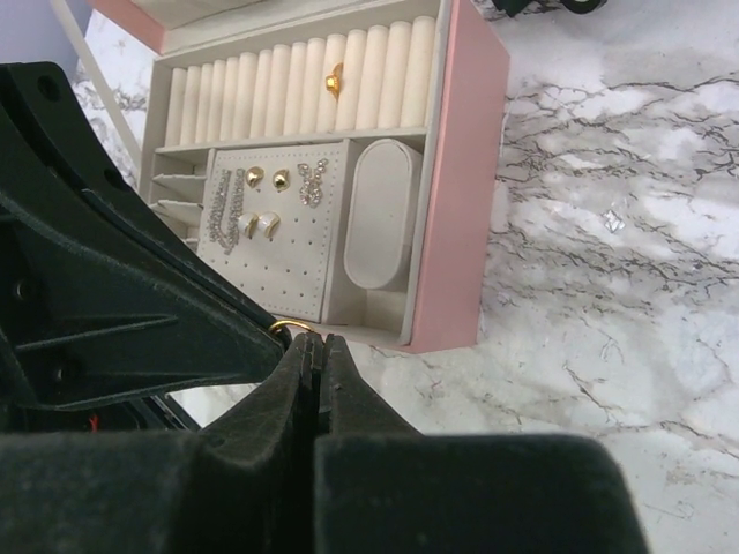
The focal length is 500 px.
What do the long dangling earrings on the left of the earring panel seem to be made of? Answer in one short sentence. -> They seem to be made of silvery metal set with small clear stones.
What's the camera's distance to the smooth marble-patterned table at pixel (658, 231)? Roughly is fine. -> 25 cm
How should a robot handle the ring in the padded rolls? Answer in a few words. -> Pinch gently and lift straight out.
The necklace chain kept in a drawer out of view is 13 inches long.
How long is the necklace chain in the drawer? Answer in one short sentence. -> The necklace chain is 13 inches long.
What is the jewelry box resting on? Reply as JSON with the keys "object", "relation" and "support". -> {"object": "jewelry box", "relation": "on", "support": "marble-patterned surface"}
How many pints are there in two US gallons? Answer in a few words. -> 16 pints
